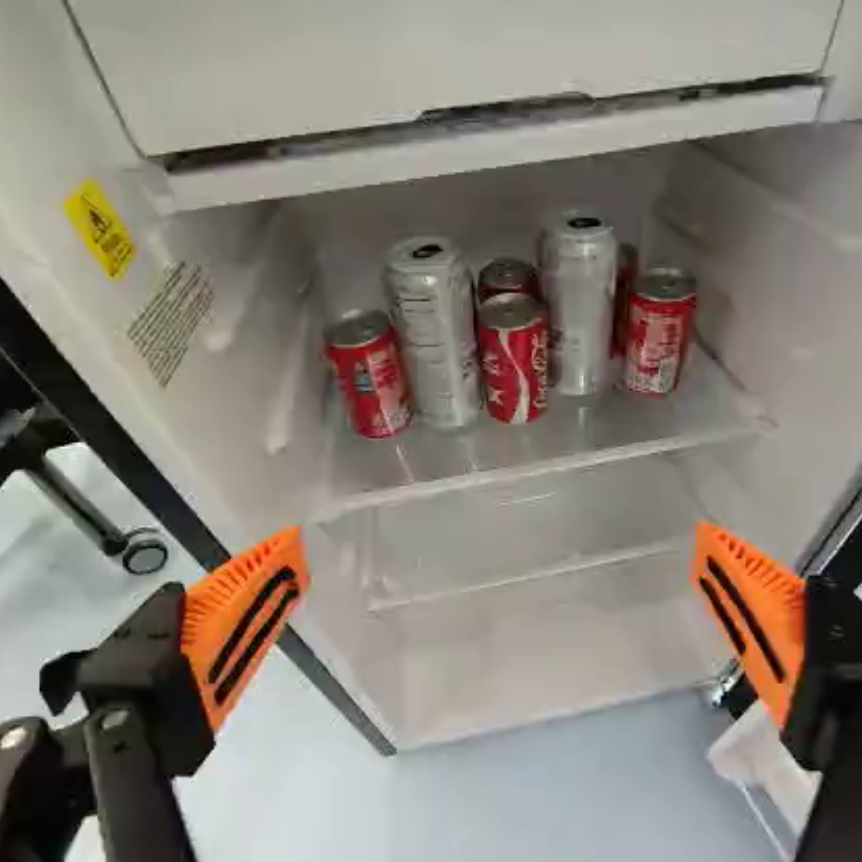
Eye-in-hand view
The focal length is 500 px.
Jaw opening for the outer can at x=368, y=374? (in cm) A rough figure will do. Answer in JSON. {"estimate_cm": 5}
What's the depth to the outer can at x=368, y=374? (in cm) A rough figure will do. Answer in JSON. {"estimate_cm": 40}
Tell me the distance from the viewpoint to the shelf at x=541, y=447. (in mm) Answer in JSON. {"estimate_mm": 429}
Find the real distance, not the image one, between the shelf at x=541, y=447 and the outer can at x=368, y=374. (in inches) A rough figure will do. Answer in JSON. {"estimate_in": 6}
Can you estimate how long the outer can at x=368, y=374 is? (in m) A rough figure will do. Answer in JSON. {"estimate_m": 0.11}
